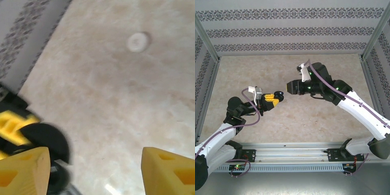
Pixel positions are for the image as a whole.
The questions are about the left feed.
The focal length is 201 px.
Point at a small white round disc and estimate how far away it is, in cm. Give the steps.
Position in the image: (137, 42)
Edge pixels: (126, 41), (151, 41)
Apparent size = 151 - 126 = 25 px
Physical size: about 5.6 cm
Distance = focal length * physical size / apparent size = 201 * 5.6 / 25 = 45.0 cm
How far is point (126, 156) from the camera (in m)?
0.400
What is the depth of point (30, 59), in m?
0.741
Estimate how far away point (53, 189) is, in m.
0.132
